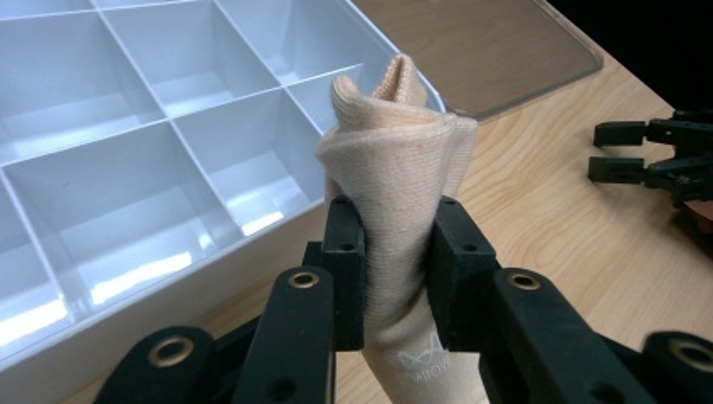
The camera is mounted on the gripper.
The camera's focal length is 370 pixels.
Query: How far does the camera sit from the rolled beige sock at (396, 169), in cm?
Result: 8.1 cm
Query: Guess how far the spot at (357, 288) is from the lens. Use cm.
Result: 7.7 cm
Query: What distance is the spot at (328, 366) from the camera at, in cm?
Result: 5.0 cm
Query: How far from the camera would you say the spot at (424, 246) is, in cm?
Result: 9.1 cm
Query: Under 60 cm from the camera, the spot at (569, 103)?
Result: Yes
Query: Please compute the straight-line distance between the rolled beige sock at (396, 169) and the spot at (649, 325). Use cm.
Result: 29.2 cm
